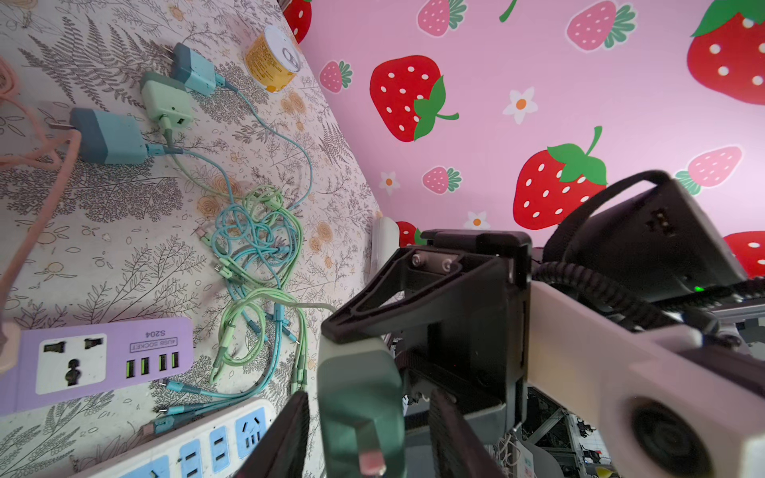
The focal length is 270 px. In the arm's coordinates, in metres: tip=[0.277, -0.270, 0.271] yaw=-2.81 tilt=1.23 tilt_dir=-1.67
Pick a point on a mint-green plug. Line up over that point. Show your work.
Mint-green plug: at (356, 373)
Where the gripper would land: (368, 405)
Gap right in the picture ≈ -0.015 m
Gap up in the picture ≈ 0.007 m
Picture right, in the arm's axes = (cos(yaw), sin(yaw)) = (cos(-2.81), sin(-2.81)) = (-0.946, -0.326)
Picture up, in the arm's axes = (-sin(yaw), cos(yaw)) = (0.326, -0.946)
Move = gap right · picture right + gap up · picture up = -0.015 · (-0.946, -0.326) + 0.007 · (0.326, -0.946) = (0.016, -0.002) m
Goal = tip + move = (0.277, -0.270) + (0.016, -0.002) = (0.293, -0.272) m
Distance to move = √(0.016² + (-0.002)²) = 0.016 m
Lined up already (within 0.02 m)? 0.016 < 0.02, so yes
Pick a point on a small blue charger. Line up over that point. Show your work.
Small blue charger: at (192, 67)
Where the gripper would land: (368, 405)
Gap right in the picture ≈ -0.093 m
Gap up in the picture ≈ 0.369 m
Picture right, in the arm's axes = (cos(yaw), sin(yaw)) = (cos(-2.81), sin(-2.81)) = (-0.946, -0.326)
Picture up, in the arm's axes = (-sin(yaw), cos(yaw)) = (0.326, -0.946)
Move = gap right · picture right + gap up · picture up = -0.093 · (-0.946, -0.326) + 0.369 · (0.326, -0.946) = (0.208, -0.319) m
Goal = tip + move = (0.277, -0.270) + (0.208, -0.319) = (0.485, -0.589) m
Distance to move = √(0.208² + (-0.319)²) = 0.381 m
Lined up already (within 0.02 m)? 0.381 ≥ 0.02, so no
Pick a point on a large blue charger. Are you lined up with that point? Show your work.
Large blue charger: at (108, 136)
Where the gripper would land: (368, 405)
Gap right in the picture ≈ -0.117 m
Gap up in the picture ≈ 0.219 m
Picture right, in the arm's axes = (cos(yaw), sin(yaw)) = (cos(-2.81), sin(-2.81)) = (-0.946, -0.326)
Picture up, in the arm's axes = (-sin(yaw), cos(yaw)) = (0.326, -0.946)
Move = gap right · picture right + gap up · picture up = -0.117 · (-0.946, -0.326) + 0.219 · (0.326, -0.946) = (0.182, -0.169) m
Goal = tip + move = (0.277, -0.270) + (0.182, -0.169) = (0.459, -0.439) m
Distance to move = √(0.182² + (-0.169)²) = 0.248 m
Lined up (within 0.02 m)? 0.248 ≥ 0.02, so no
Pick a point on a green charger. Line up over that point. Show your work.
Green charger: at (165, 103)
Where the gripper would land: (368, 405)
Gap right in the picture ≈ -0.095 m
Gap up in the picture ≈ 0.294 m
Picture right, in the arm's axes = (cos(yaw), sin(yaw)) = (cos(-2.81), sin(-2.81)) = (-0.946, -0.326)
Picture up, in the arm's axes = (-sin(yaw), cos(yaw)) = (0.326, -0.946)
Move = gap right · picture right + gap up · picture up = -0.095 · (-0.946, -0.326) + 0.294 · (0.326, -0.946) = (0.186, -0.247) m
Goal = tip + move = (0.277, -0.270) + (0.186, -0.247) = (0.463, -0.517) m
Distance to move = √(0.186² + (-0.247)²) = 0.309 m
Lined up already (within 0.02 m)? 0.309 ≥ 0.02, so no
